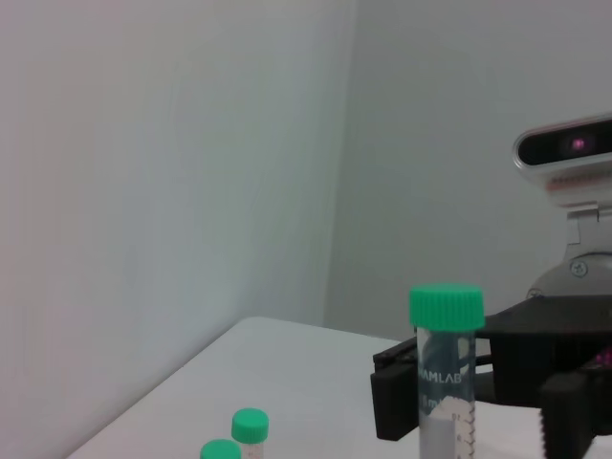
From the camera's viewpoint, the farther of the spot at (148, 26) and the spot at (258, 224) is the spot at (258, 224).
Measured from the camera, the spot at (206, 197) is twenty-six inches away.
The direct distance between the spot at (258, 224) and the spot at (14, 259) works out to sixteen inches.
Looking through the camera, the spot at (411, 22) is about thirty-nine inches away.
